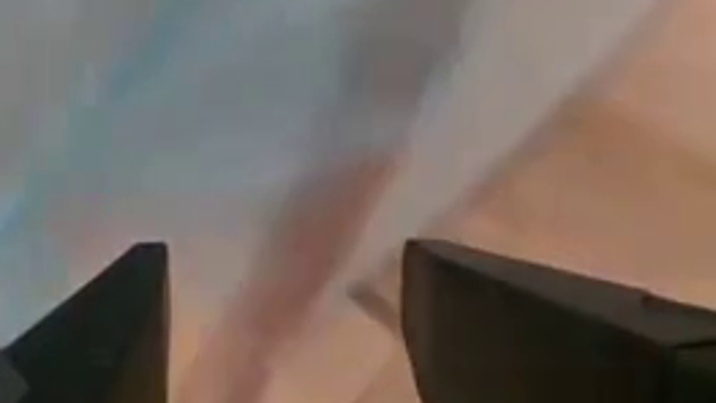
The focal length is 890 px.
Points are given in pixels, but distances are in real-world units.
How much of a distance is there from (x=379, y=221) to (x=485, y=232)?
0.034 m

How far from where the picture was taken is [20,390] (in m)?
0.067

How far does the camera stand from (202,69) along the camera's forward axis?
0.962 ft

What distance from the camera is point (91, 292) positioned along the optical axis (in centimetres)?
8.7

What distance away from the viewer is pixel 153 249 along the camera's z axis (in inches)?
3.98

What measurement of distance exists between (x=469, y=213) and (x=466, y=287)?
0.178 m

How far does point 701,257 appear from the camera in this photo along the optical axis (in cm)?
23.8

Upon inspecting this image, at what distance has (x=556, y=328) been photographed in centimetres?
7.9

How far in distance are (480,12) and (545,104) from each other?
38 mm

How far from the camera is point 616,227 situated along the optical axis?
25.0cm

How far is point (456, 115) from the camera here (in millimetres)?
279

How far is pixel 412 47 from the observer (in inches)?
11.27

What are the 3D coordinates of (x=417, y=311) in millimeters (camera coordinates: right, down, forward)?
(6, 12, 103)

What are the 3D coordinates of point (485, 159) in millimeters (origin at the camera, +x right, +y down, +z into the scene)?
(36, -13, 273)

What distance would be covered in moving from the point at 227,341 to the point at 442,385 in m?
0.205

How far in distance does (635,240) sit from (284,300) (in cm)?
10.7

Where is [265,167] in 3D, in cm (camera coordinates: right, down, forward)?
(-3.3, -1.2, 30.0)

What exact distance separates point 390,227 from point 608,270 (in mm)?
64
